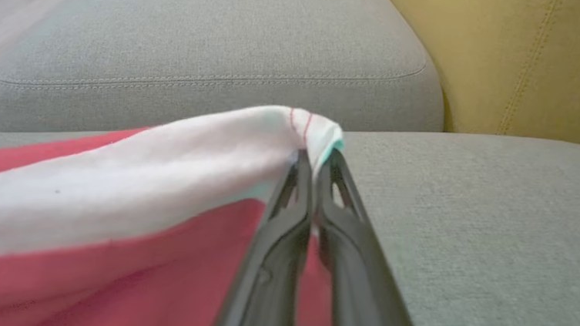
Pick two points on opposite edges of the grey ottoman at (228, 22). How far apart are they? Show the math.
Physical size ≈ 49.3 cm
Edge pixels: (39, 23), (405, 22)
Size in the image = √((405 - 39)² + (23 - 22)²) = 366 px
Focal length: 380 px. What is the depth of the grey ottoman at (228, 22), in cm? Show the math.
Distance = focal length × physical size / size in the image = 380 × 49.3 / 366 = 51.2 cm
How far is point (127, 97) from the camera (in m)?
0.412
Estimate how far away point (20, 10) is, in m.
1.480
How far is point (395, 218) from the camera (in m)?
0.213
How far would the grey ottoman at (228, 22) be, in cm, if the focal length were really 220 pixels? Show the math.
Distance = focal length × physical size / size in the image = 220 × 49.3 / 366 = 29.6 cm
